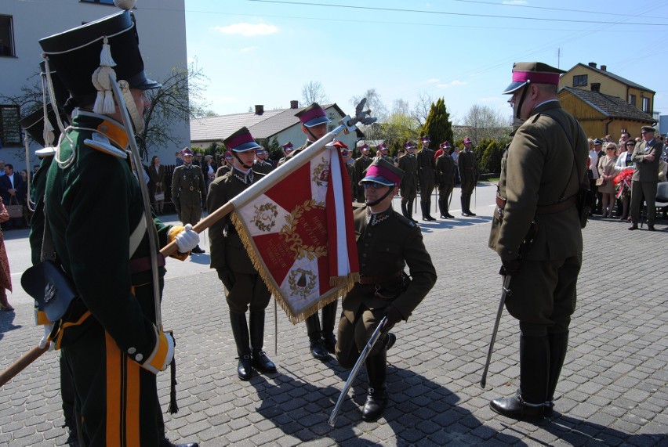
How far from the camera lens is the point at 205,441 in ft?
11.6

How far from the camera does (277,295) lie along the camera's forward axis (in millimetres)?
3689

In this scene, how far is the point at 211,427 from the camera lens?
3.73m

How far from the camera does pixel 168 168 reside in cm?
2077

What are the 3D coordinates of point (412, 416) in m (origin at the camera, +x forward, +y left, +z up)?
(3.84, -0.57, -1.40)

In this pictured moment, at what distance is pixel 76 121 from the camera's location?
7.47 ft

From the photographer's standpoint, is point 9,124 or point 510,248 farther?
point 9,124

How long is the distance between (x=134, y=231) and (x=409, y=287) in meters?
2.11

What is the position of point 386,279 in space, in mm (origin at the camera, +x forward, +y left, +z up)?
(4031, -397, -423)

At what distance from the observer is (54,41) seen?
218cm

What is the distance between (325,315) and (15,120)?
23.1 meters

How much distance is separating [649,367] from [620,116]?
41.1m

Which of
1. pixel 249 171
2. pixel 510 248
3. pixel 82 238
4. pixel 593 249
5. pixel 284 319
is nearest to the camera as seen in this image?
pixel 82 238

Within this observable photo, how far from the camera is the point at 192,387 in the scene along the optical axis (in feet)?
14.4

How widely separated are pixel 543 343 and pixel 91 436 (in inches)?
111

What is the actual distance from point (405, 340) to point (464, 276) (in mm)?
3077

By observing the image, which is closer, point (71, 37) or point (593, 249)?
point (71, 37)

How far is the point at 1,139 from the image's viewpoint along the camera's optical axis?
23.1 m

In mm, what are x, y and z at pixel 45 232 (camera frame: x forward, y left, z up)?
(2301, 1254, -37)

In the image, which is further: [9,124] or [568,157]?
[9,124]

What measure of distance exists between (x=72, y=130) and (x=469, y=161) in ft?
48.7

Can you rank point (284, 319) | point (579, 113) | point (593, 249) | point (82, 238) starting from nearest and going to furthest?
point (82, 238), point (284, 319), point (593, 249), point (579, 113)

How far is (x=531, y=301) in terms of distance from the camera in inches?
140
